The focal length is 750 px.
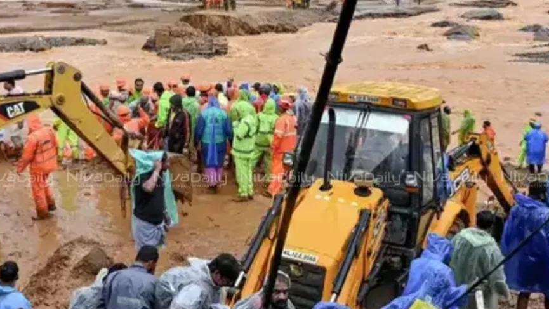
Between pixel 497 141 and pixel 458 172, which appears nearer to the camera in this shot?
pixel 458 172

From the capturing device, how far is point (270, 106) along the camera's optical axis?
1158 cm

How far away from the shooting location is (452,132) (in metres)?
16.8

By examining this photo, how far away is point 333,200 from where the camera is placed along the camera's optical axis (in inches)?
254

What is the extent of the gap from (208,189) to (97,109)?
2.54 metres

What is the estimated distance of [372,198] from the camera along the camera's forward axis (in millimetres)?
6501

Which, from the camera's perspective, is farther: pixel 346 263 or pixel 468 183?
pixel 468 183

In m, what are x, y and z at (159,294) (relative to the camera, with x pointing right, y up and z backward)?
(-0.83, -1.01, -5.43)

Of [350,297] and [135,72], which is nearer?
[350,297]

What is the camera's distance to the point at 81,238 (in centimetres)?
1003

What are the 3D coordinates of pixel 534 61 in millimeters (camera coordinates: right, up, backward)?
(9519, 3429, -28226)

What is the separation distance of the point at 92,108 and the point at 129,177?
60.7 inches

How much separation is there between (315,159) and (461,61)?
74.9ft

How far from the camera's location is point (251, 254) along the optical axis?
6.38 metres

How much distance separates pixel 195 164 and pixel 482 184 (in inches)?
186

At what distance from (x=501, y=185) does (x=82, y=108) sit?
17.3ft

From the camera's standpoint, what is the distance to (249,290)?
613 cm

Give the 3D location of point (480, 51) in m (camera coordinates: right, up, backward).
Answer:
(8.39, 4.23, -31.28)

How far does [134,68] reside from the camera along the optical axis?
1038 inches

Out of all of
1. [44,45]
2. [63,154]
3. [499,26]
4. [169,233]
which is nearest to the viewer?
[169,233]

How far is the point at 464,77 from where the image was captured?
25.6 metres

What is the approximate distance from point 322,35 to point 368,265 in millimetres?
30279

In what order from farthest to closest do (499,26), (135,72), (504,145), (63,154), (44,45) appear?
(499,26), (44,45), (135,72), (504,145), (63,154)
